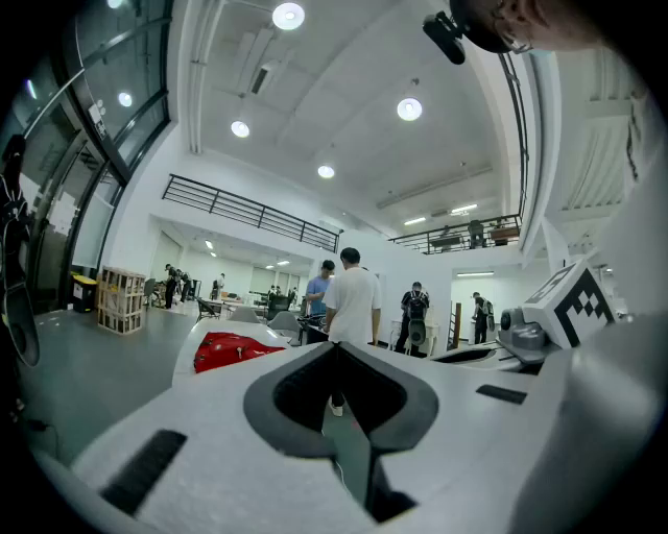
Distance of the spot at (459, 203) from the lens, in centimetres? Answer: 594.5
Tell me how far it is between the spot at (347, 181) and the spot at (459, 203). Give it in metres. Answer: 5.344
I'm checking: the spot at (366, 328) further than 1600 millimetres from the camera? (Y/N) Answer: N
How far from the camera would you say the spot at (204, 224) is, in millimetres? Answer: 3548
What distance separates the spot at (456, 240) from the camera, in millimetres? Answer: 4397
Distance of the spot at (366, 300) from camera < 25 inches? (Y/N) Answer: N
